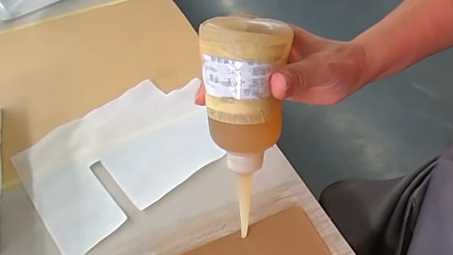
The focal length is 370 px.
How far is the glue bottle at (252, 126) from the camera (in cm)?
29.2
